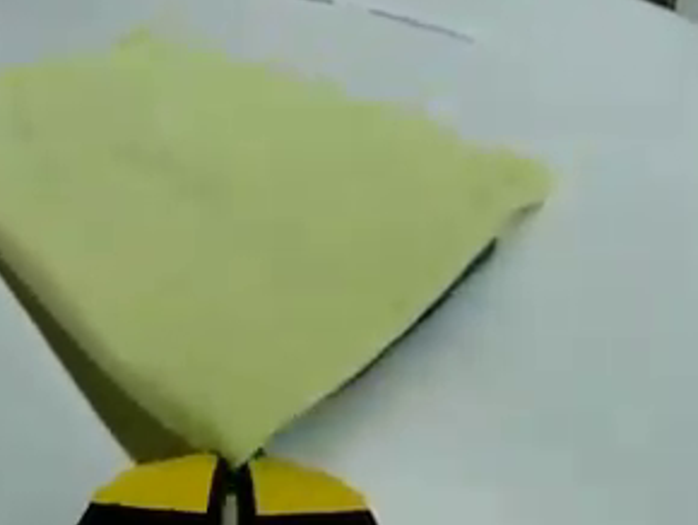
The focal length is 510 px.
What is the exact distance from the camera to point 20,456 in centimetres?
12.3

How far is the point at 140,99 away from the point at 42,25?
348 mm

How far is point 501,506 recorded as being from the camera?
12.8cm

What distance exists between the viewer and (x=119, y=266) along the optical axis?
16.6 cm

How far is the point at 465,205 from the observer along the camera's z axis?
20.5 centimetres

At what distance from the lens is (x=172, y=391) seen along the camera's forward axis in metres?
0.131

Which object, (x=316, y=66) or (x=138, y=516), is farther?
(x=316, y=66)

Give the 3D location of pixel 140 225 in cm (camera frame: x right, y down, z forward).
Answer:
(-7.9, -1.4, 18.4)

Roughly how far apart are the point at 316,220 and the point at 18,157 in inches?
6.33

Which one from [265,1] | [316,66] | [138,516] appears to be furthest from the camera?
[265,1]

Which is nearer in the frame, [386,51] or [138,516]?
[138,516]

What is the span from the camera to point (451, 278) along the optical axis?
17.7cm

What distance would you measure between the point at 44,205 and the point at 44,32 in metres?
0.387

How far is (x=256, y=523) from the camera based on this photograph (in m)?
0.081

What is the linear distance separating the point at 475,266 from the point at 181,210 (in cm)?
11.7

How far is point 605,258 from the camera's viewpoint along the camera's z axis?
21.2cm

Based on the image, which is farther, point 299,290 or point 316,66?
point 316,66

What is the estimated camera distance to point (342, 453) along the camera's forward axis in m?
0.139

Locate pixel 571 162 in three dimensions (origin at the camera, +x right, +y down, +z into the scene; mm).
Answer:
(134, -54, 277)

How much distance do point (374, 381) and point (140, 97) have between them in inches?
8.51

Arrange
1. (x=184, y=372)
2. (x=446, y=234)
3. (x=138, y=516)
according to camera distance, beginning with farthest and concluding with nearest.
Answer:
(x=446, y=234) → (x=184, y=372) → (x=138, y=516)

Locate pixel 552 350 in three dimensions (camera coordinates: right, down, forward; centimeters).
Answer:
(7.3, 3.1, 16.9)

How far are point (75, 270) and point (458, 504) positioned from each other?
0.148 meters
